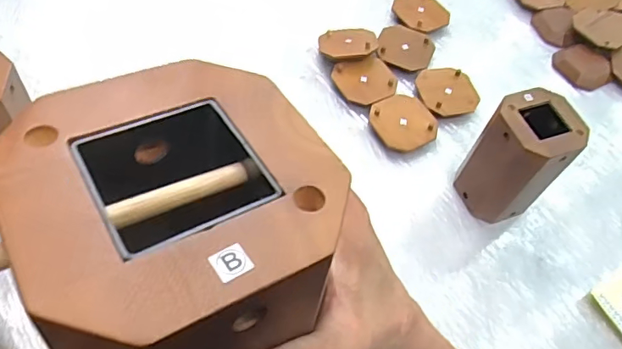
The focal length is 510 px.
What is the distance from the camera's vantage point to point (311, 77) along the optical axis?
84.6 cm

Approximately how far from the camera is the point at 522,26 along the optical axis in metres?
1.01

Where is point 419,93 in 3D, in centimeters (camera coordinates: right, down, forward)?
(18.0, -13.4, 84.0)

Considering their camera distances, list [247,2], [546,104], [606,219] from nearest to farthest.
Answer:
1. [546,104]
2. [606,219]
3. [247,2]

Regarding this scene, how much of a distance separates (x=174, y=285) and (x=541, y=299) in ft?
2.17

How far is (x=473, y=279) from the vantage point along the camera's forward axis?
69.2 centimetres

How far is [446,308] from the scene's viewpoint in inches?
26.23

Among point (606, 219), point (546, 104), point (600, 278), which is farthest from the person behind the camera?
point (606, 219)

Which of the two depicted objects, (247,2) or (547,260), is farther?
(247,2)

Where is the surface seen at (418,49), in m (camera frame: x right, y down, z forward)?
(0.188, -0.219, 0.888)

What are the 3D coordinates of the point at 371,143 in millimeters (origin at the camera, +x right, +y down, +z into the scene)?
(94, -48, 786)

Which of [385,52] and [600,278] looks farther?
[385,52]

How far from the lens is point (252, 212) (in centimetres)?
14.7

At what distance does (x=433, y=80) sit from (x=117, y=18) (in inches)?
22.16

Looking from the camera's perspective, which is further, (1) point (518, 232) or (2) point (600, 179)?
(2) point (600, 179)

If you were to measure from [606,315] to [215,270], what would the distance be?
692 mm

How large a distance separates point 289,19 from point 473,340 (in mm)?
626

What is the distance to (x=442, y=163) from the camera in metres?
0.77

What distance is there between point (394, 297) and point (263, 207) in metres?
0.11

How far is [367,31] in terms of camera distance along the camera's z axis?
35.07 inches

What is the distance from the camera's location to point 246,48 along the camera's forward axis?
0.88 m

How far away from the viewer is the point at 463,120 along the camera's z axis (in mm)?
826

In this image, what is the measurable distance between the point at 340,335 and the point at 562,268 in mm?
635
